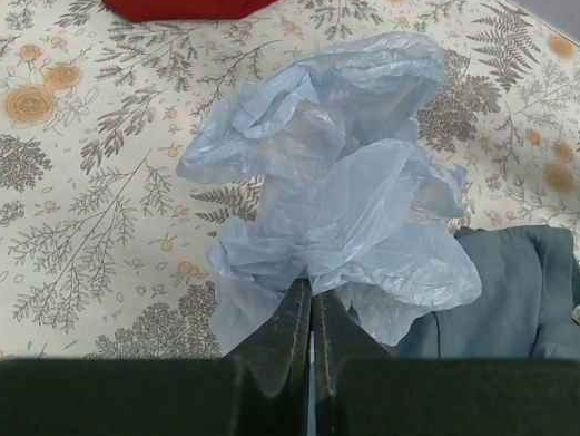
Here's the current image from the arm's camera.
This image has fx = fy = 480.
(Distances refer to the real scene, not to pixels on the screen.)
- Can you estimate how far the spot at pixel 79,105 is from the spot at pixel 163,253? Tell me briefly.
- Straight line: 15.9 cm.
- Can you estimate how far the spot at pixel 438,235 is from the spot at pixel 106,149? Tell me briefly.
- Straight line: 33.8 cm.
- Can you estimate how far the spot at pixel 277,52 is from the spot at pixel 300,153? Tell me briefly.
- Straight line: 36.6 cm.
- Say which is more distant from the camera: the spot at pixel 277,52 or the spot at pixel 163,253. Tell me briefly.
- The spot at pixel 277,52 is deeper.
- What's the camera depth reading for the spot at pixel 438,235? Tell me briefly.
- Depth: 16.2 cm.
- Next: depth of the spot at pixel 425,348 minus depth of the spot at pixel 300,153. Tell me briefly.
- It's 19.7 cm farther away.
- From where this photo was taken, how far away is the spot at pixel 106,149? Tell me briefly.
- Approximately 42.1 cm.
